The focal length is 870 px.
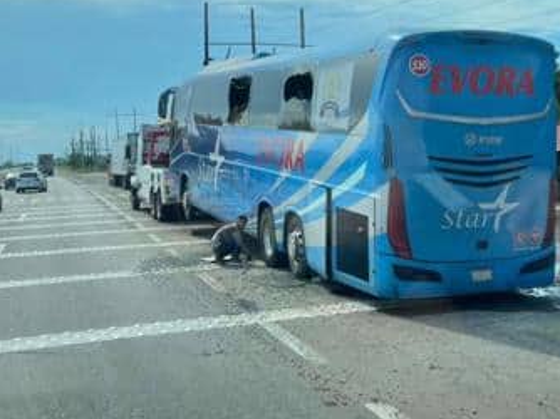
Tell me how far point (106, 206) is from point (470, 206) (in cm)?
2792

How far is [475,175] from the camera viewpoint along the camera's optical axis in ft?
32.7

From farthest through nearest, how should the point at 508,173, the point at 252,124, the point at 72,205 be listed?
the point at 72,205 → the point at 252,124 → the point at 508,173

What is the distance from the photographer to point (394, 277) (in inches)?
388

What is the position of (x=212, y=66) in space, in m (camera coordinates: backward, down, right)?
(-19.83, -3.27, -1.54)

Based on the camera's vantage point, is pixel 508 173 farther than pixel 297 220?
No

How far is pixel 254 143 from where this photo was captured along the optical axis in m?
15.2

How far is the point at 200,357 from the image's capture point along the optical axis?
8.26 m

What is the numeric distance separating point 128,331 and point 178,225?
14960mm

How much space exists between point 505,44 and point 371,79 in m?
1.65

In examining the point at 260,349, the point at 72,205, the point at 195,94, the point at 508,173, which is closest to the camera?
the point at 260,349

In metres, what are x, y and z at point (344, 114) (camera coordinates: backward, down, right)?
(-10.80, -1.19, 0.81)

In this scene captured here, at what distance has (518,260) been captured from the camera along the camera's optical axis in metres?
10.3

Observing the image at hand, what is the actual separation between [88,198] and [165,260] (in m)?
30.1

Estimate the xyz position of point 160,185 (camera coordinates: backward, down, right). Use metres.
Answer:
(-25.65, -0.73, -3.45)

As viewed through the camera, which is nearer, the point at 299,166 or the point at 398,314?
the point at 398,314

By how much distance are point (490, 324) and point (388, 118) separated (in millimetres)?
2544

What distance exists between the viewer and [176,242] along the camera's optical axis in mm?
19454

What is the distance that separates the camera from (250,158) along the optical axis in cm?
1541

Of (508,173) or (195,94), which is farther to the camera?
(195,94)

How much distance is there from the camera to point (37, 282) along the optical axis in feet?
45.3

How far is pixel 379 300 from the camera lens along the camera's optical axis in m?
11.1

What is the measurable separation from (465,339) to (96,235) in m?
14.9
